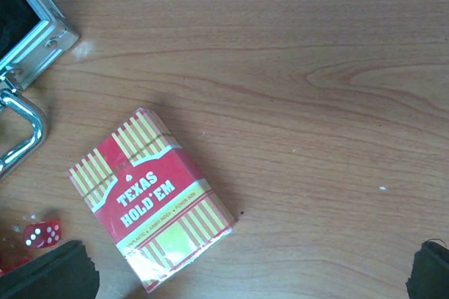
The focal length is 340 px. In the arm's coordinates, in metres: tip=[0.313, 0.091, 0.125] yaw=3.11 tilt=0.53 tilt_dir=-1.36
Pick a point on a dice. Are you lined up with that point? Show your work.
Dice: at (42, 234)
Spot straight below the gripper: (277, 206)
Offset right in the image ≈ -0.149 m
Offset up in the image ≈ -0.021 m
Image right, in the arm's axes = (cos(yaw), sin(yaw)) = (cos(3.11), sin(3.11)) = (-1.000, 0.032)
Image up, in the arm's axes = (-sin(yaw), cos(yaw)) = (-0.032, -1.000)
Move = offset right * image right + offset up * image up = -0.149 * (-1.000, 0.032) + (-0.021) * (-0.032, -1.000) = (0.150, 0.016) m
New position = tip + move = (0.313, 0.091) + (0.150, 0.016) = (0.463, 0.107) m
Distance to move = sqrt(0.150^2 + 0.016^2) = 0.151 m
Lined up (within 0.02 m)? 0.151 >= 0.02, so no
